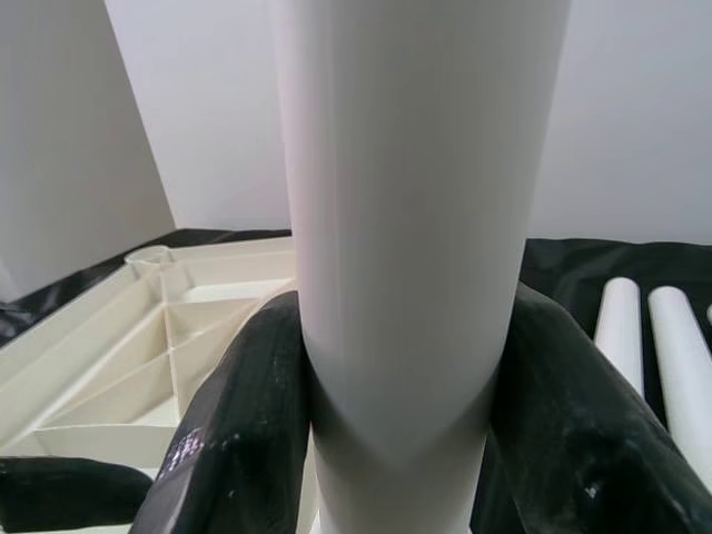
When pixel (x=22, y=268) and pixel (x=494, y=416) are compared by camera distance, the farther is pixel (x=22, y=268).
Pixel (x=512, y=444) appears at a camera distance of seven centimetres.
Measured in 3D, the distance from pixel (x=512, y=444) to pixel (x=365, y=313) is three centimetres.
The z-distance from the camera to pixel (x=344, y=460) is seven centimetres.
The image puts pixel (x=531, y=494) at a depth of six centimetres.
Pixel (x=388, y=214) lies at roughly six centimetres from the camera.
From the look of it, pixel (x=365, y=313) is six centimetres from the camera.
Going straight from pixel (x=22, y=268) to pixel (x=531, y=494) covers one hundred three centimetres.
